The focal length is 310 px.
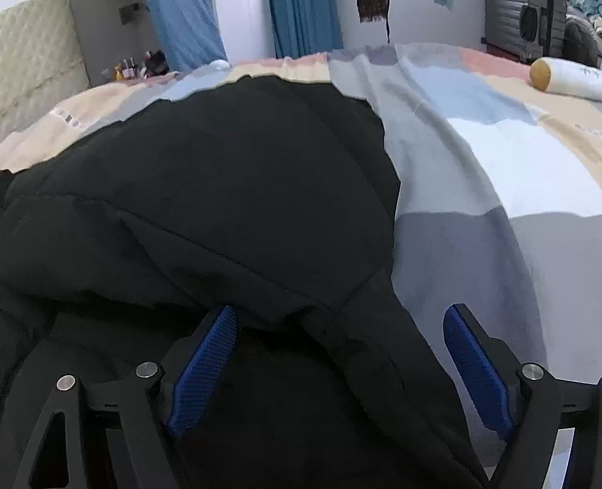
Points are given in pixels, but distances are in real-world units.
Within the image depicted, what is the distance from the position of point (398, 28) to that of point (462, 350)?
2073 mm

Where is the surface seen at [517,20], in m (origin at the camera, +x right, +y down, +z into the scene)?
(1.060, -1.119, 0.967)

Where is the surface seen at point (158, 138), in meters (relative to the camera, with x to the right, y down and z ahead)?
(-0.074, -0.053, 0.142)

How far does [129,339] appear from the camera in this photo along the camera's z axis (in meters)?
0.14

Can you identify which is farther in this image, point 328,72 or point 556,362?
point 328,72

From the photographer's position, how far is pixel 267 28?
151.5cm

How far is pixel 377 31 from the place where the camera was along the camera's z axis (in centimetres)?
157.7

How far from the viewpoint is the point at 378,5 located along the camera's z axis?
0.89 metres

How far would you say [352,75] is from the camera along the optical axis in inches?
18.56

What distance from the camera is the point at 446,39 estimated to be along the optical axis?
1.51 meters

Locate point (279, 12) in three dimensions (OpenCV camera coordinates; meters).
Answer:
(-0.171, -1.377, 1.495)

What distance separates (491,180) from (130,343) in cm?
28.8

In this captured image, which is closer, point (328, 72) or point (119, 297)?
point (119, 297)

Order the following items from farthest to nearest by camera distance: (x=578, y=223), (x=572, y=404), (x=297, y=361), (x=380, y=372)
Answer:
(x=578, y=223)
(x=297, y=361)
(x=380, y=372)
(x=572, y=404)

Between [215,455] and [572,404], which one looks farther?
[215,455]

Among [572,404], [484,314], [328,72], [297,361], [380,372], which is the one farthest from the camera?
[328,72]

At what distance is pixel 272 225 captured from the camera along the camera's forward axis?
4.83 inches

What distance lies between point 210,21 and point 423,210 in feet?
3.87

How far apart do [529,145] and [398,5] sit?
180.7cm

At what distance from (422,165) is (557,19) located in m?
1.58

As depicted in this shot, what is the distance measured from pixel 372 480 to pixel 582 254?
8.28 inches

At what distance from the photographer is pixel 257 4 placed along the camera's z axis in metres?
1.31

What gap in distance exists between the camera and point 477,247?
0.19 meters
